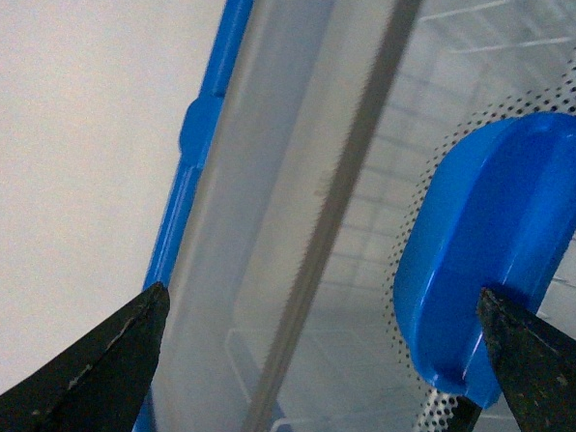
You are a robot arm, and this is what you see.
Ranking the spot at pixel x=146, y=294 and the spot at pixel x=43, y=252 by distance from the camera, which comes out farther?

the spot at pixel x=43, y=252

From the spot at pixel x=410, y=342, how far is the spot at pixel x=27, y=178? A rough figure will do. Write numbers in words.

forty-five centimetres

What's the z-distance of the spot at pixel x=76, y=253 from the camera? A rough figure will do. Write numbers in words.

forty-five centimetres

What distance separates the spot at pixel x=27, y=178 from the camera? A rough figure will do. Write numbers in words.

forty-two centimetres

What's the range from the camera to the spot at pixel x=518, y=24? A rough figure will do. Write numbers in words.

thirty-four centimetres

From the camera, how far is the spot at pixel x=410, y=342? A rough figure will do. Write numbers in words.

ten centimetres

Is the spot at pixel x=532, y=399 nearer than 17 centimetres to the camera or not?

yes

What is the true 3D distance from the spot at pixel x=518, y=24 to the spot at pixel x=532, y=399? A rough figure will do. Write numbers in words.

thirty-seven centimetres

